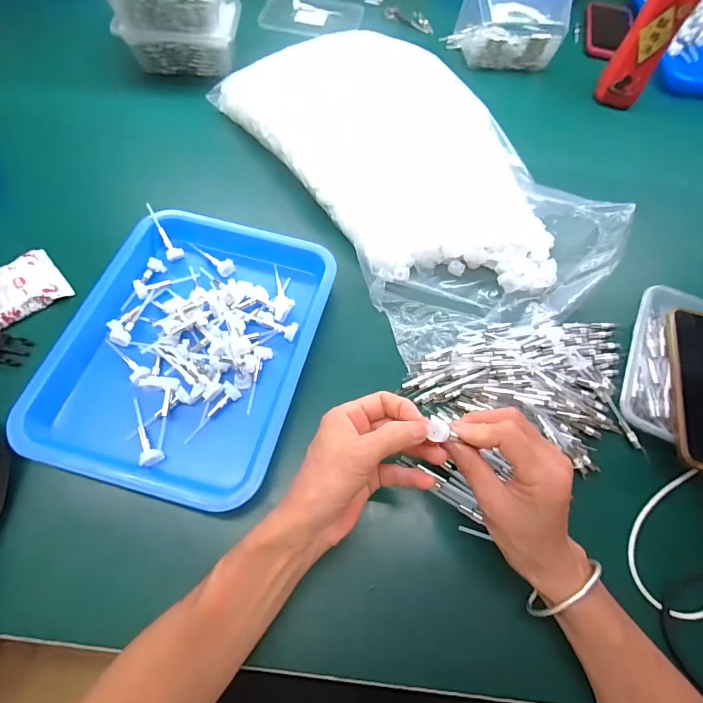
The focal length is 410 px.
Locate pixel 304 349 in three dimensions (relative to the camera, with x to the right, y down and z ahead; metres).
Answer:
(-0.045, -0.002, 0.390)

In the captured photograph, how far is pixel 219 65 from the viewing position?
24.27 inches

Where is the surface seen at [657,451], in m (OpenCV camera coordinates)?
(0.286, 0.094, 0.383)

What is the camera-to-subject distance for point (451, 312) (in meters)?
0.449

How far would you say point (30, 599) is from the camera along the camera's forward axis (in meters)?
0.324

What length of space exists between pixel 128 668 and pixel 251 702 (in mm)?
197

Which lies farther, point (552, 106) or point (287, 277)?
point (552, 106)

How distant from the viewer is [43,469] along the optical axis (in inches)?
13.90

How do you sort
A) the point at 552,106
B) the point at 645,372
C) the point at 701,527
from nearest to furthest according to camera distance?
the point at 701,527, the point at 645,372, the point at 552,106

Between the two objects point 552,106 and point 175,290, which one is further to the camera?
point 552,106

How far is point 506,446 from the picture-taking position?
0.898 ft

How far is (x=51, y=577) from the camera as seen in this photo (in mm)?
335

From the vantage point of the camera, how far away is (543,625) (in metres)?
0.316

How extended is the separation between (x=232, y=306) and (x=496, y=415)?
27.6cm

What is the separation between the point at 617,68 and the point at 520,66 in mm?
145

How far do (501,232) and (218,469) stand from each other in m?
0.408

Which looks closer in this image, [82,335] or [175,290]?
[82,335]

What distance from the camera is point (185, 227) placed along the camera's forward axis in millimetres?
466

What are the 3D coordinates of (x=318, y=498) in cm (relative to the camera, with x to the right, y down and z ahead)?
(-2.1, 9.2, 25.6)

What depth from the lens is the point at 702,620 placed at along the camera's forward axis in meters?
0.328

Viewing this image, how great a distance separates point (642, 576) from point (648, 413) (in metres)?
0.143

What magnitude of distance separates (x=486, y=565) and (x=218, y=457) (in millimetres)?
250

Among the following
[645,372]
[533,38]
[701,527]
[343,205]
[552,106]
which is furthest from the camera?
[552,106]
